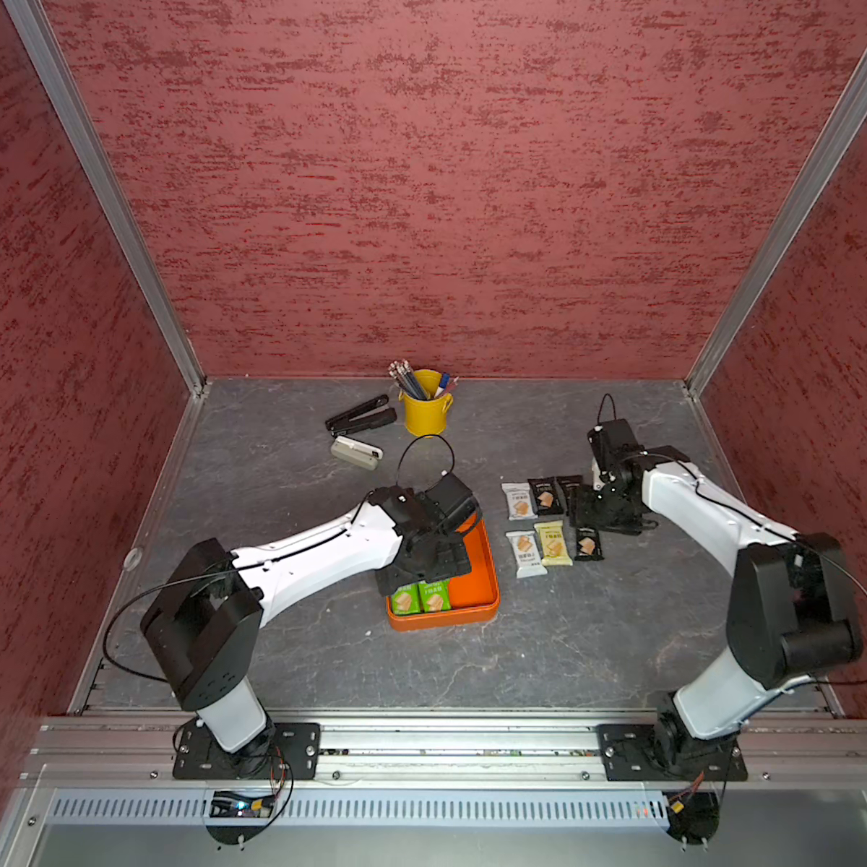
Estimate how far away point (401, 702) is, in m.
0.800
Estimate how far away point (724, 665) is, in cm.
56.7
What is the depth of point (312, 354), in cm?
121.6
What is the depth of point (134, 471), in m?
1.022
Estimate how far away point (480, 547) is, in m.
0.966
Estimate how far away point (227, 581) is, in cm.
48.1
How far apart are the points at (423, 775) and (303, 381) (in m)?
0.831
